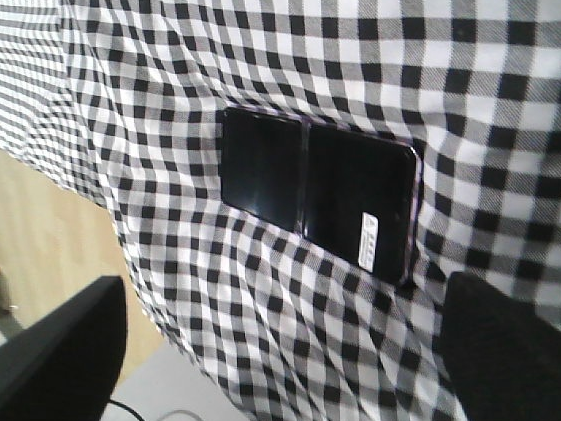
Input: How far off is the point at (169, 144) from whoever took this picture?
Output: Approx. 36.6 centimetres.
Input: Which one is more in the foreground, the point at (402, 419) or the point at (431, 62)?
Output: The point at (431, 62).
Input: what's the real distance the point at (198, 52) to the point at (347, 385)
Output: Approx. 22.8 centimetres.
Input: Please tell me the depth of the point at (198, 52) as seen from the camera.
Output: Approx. 32.2 centimetres.
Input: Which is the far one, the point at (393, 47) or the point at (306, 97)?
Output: The point at (306, 97).
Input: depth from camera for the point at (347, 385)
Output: Approx. 29.8 centimetres.
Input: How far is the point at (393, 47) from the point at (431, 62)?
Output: Approx. 1.9 centimetres.
